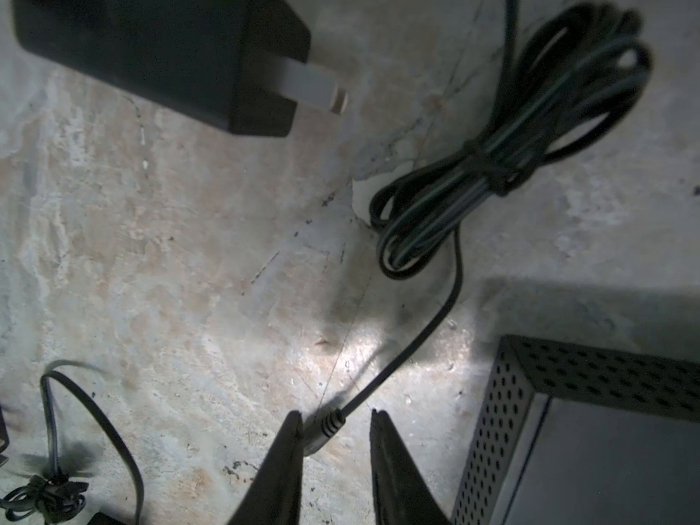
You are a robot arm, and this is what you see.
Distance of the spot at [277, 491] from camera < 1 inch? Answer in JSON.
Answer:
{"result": false}
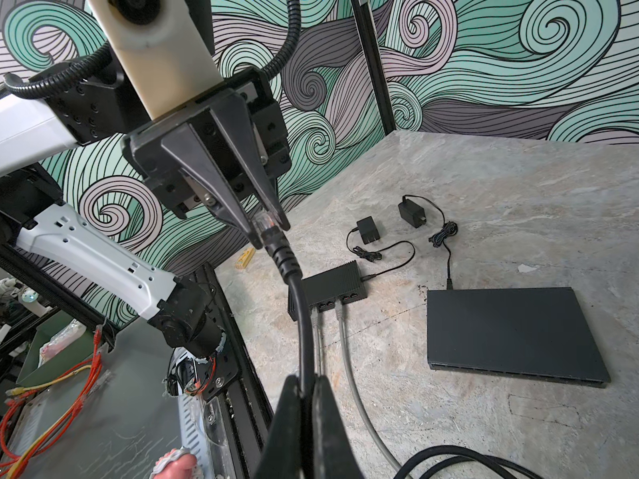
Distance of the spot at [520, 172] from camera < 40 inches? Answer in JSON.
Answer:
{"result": true}
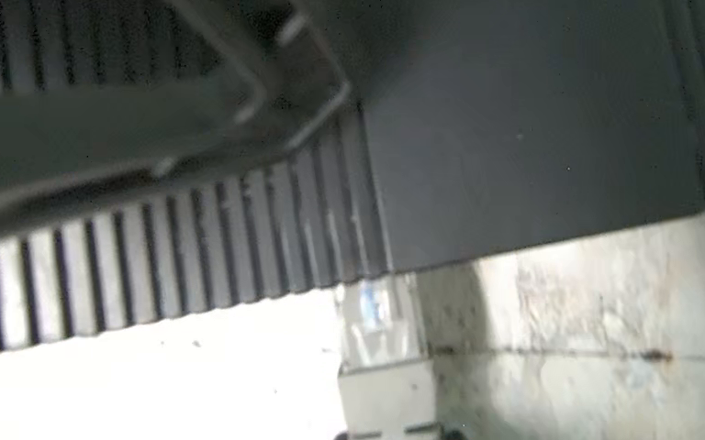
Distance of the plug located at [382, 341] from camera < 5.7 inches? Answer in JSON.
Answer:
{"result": true}
